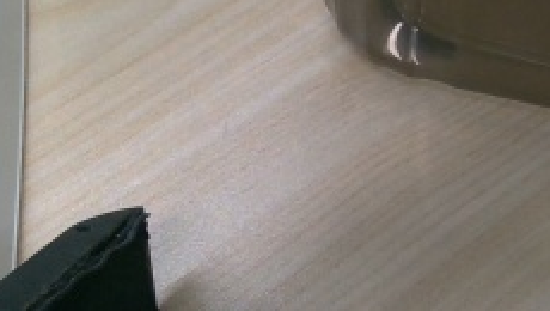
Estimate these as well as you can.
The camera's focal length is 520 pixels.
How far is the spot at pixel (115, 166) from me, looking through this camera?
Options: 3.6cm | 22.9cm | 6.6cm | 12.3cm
12.3cm
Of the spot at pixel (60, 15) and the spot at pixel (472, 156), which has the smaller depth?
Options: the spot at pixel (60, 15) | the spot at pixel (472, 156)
the spot at pixel (472, 156)
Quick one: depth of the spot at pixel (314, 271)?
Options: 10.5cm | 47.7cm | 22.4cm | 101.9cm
10.5cm
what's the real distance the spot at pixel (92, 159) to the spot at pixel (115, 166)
0.6cm
